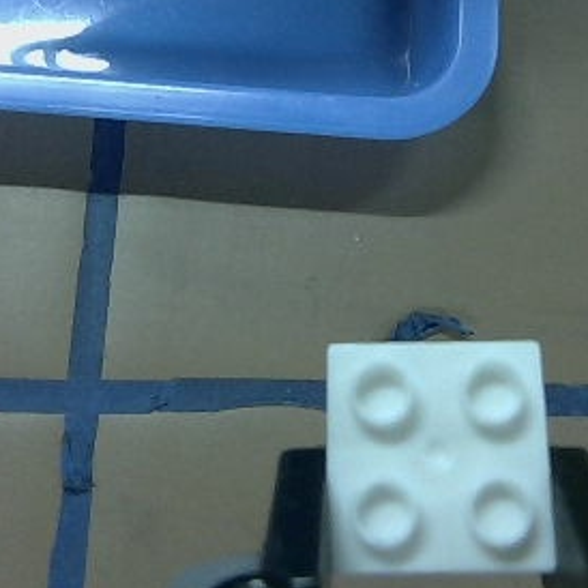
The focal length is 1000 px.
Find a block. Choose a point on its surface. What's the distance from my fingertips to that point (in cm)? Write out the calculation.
Where the fingertips would meet: pixel (434, 511), depth: about 16.0 cm
Block: pixel (438, 473), depth: about 14.3 cm
Forward = object depth - fingertip depth = 14.3 - 16.0 = -1.7 cm
Right of the fingertips: about -0.1 cm
Down from the fingertips: about -1.2 cm
Distance = sqrt(forward^2 + right^2 + down^2) = sqrt((-1.7)^2 + (-0.1)^2 + (-1.2)^2) = 2.1 cm
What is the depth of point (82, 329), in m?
0.307
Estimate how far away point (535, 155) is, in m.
0.341
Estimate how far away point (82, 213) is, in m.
0.320
